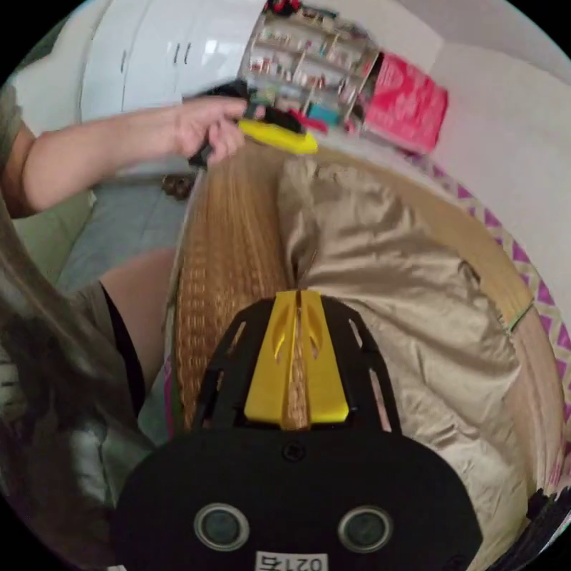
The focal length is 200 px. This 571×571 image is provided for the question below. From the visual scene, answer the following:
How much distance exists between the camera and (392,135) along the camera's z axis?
6.784 ft

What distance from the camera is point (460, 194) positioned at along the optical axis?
1.860 m

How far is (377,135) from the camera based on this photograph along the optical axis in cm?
212.6

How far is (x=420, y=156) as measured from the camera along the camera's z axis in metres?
2.314
